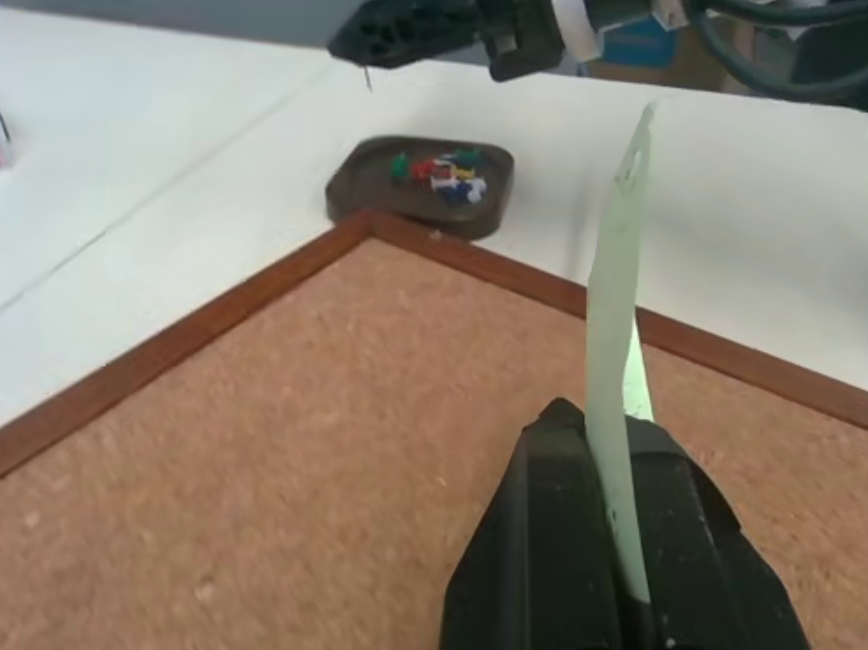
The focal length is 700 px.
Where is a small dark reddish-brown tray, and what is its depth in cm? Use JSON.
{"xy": [356, 191], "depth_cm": 35.1}
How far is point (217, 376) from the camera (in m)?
0.237
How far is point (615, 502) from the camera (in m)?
0.070
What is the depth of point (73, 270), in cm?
30.0
